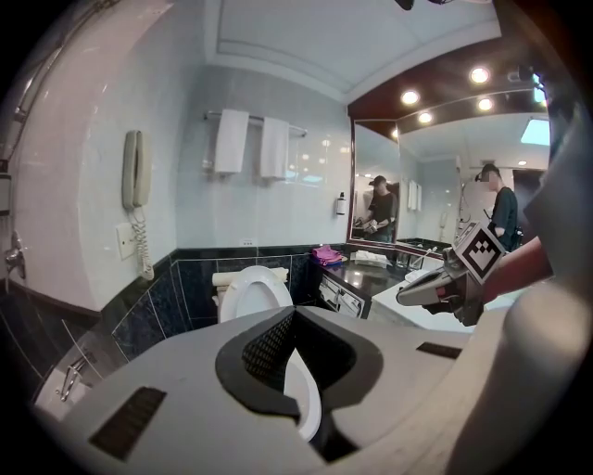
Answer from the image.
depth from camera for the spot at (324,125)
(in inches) about 34.0 inches
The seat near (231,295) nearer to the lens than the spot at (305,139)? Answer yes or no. yes
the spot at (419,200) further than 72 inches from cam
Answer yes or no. no
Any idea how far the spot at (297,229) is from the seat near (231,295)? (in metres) about 0.549 metres
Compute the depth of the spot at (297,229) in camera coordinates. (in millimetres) about 908 millimetres
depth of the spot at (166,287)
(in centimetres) about 48.1 centimetres
